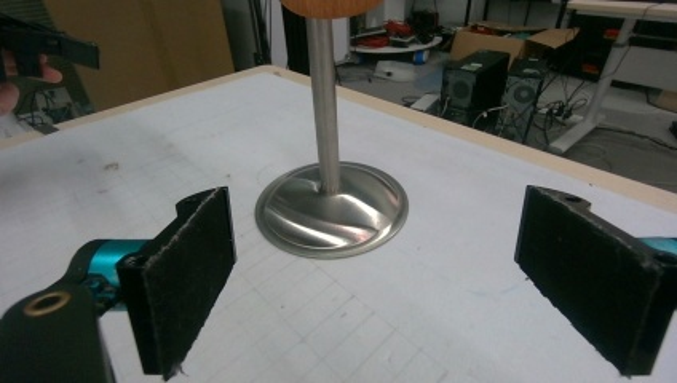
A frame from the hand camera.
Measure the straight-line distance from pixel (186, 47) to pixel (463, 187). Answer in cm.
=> Approximately 190.9 centimetres.
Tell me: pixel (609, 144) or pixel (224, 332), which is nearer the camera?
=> Pixel (224, 332) is the nearer one.
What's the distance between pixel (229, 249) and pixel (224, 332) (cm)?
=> That's roughly 16.4 centimetres.
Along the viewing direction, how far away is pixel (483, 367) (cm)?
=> Estimated at 20.3 centimetres.
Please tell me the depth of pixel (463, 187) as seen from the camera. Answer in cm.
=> Approximately 34.8 centimetres.
